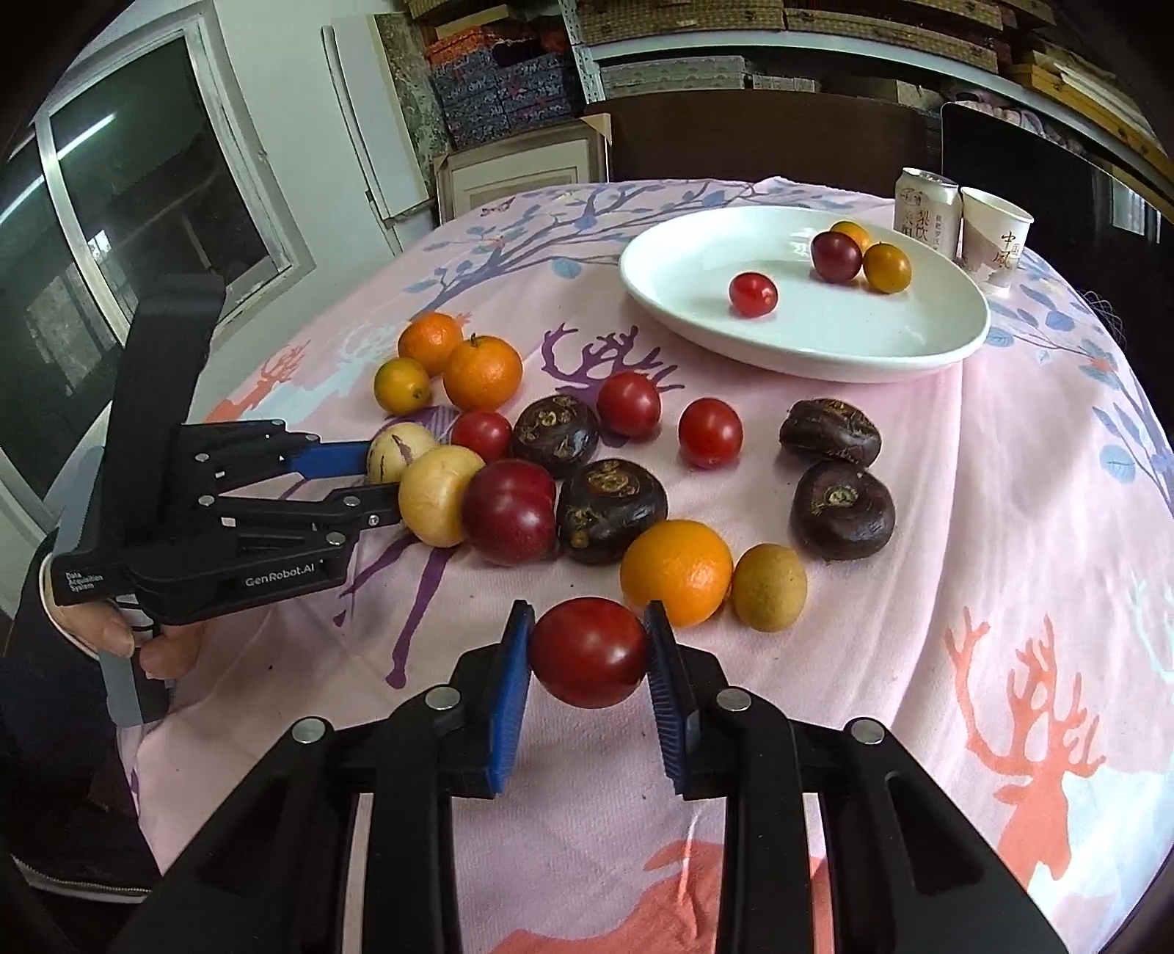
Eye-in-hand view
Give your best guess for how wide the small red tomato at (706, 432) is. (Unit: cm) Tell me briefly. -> Best guess: 2.7 cm.
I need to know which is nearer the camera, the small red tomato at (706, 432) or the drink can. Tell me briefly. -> The small red tomato is in front.
